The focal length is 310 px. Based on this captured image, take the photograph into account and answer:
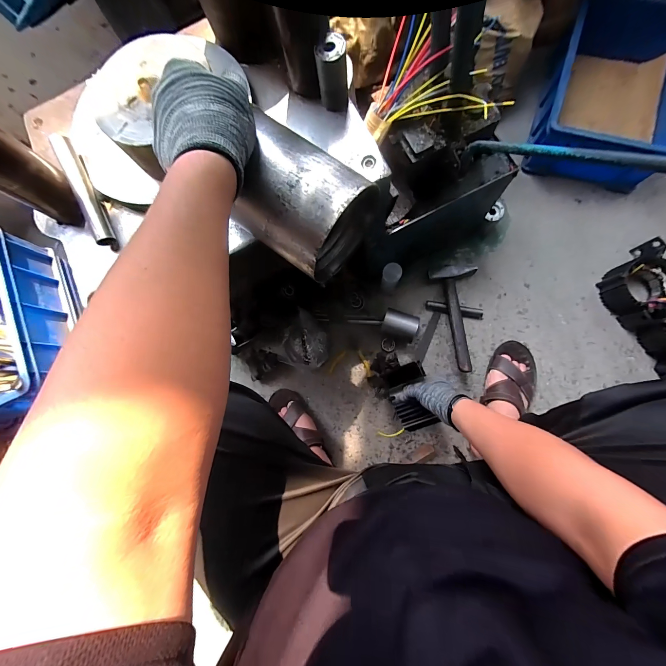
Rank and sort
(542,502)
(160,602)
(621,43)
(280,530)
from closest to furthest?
(160,602) → (542,502) → (280,530) → (621,43)

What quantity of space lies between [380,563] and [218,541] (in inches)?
8.11

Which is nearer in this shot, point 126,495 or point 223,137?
point 126,495

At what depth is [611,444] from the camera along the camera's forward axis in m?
0.36

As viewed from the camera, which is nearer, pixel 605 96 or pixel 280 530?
pixel 280 530

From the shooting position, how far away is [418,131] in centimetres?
50.7

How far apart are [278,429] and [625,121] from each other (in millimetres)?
1147

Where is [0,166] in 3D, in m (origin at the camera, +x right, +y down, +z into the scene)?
(-0.377, -0.189, 0.347)

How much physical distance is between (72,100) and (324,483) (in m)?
0.69

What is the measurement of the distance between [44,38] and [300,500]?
1.13m

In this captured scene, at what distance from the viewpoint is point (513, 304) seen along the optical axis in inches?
31.48

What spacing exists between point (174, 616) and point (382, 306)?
730 millimetres

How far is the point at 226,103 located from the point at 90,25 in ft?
2.67

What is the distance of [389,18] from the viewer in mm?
493

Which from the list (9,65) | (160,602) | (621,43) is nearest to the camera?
(160,602)

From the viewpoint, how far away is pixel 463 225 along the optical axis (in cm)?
77.2

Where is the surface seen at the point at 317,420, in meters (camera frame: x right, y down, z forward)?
(-0.041, 0.228, 0.795)

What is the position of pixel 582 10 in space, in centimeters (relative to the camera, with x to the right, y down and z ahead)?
(60.0, -77.3, 73.6)

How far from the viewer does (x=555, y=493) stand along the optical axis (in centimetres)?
31.1

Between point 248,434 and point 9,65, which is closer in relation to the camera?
point 248,434

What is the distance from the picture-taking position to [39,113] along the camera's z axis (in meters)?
0.48

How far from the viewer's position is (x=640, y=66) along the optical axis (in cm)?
85.3

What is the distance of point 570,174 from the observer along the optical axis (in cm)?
81.7
